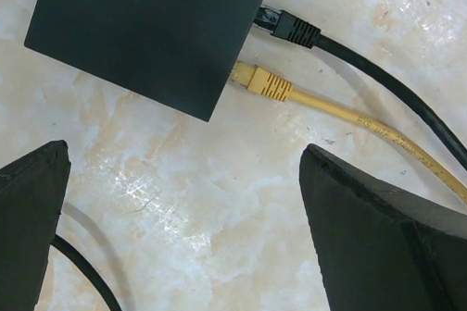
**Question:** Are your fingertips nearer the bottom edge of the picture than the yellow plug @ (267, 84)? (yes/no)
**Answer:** yes

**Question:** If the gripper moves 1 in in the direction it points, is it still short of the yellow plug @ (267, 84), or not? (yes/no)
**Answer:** yes

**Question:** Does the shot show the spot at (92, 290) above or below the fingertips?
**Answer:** below

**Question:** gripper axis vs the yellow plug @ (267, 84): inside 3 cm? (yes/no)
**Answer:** no

